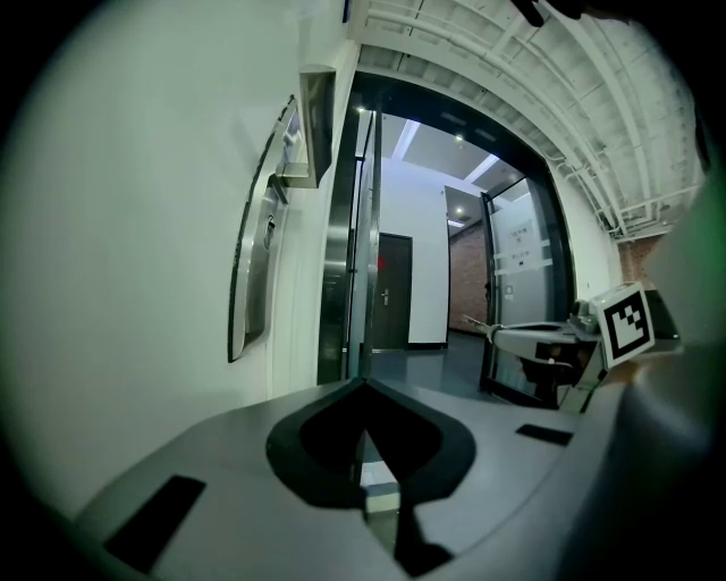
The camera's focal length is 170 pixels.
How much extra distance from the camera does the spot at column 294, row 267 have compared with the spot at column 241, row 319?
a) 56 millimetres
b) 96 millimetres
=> b
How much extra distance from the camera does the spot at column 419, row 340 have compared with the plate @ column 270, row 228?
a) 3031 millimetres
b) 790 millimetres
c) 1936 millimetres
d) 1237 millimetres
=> a
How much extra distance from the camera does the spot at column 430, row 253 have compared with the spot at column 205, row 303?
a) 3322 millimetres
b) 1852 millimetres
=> a
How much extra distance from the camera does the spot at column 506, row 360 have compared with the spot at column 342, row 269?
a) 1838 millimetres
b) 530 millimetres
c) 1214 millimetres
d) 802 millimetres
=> d
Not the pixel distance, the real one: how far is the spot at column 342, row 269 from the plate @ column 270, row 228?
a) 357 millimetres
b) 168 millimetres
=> a
